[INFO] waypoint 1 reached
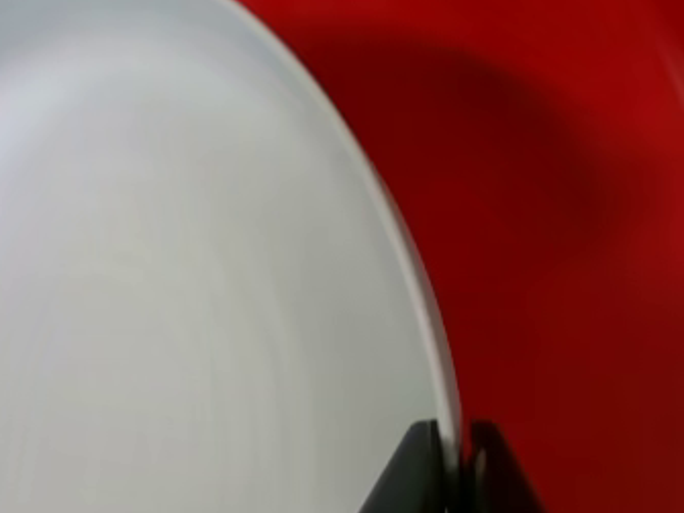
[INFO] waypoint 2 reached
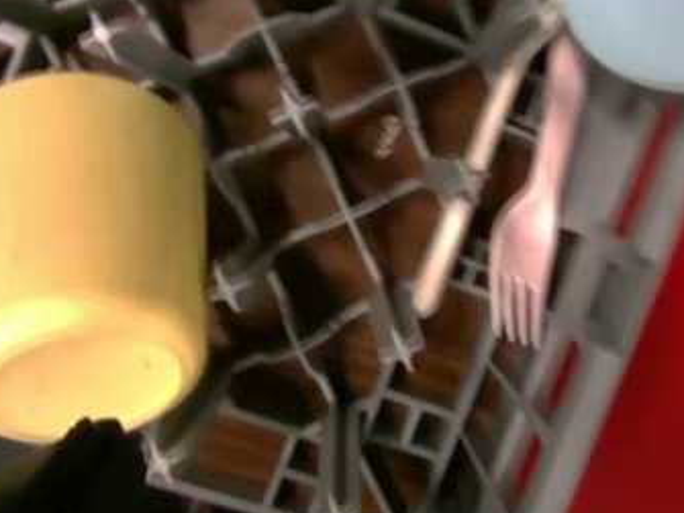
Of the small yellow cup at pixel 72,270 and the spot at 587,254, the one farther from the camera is the spot at 587,254.
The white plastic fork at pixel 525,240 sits 23.3 centimetres from the camera.
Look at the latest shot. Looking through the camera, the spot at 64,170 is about 18.4 centimetres away.
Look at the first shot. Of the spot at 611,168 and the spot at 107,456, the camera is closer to the spot at 107,456.
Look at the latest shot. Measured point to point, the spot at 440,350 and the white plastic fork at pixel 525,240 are 7.4 centimetres apart.
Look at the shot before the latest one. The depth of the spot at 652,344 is 16.9 centimetres.
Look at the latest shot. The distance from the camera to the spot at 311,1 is 26.0 centimetres.
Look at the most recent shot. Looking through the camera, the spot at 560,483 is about 19.0 centimetres away.
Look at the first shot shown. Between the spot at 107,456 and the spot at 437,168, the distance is 10.4 centimetres.
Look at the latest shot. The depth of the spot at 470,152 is 25.6 centimetres.
